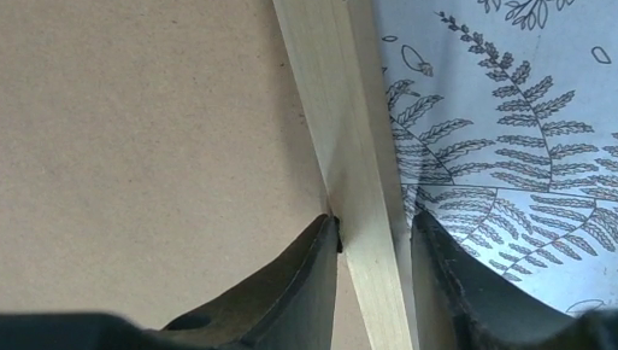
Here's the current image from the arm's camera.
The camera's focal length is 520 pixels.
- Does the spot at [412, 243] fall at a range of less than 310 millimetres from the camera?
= yes
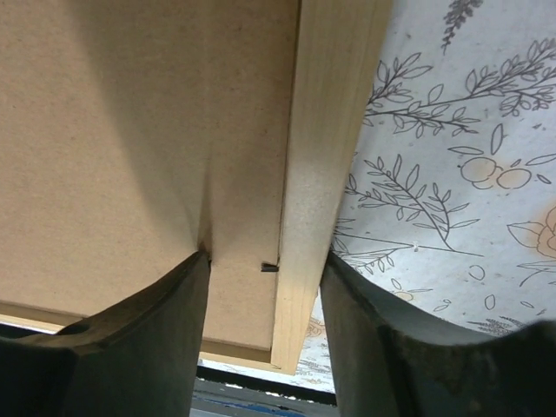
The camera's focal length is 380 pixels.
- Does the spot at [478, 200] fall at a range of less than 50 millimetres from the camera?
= no
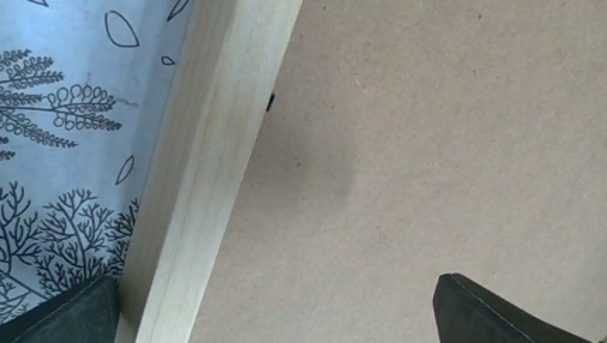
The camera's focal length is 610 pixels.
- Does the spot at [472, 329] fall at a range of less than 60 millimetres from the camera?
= no
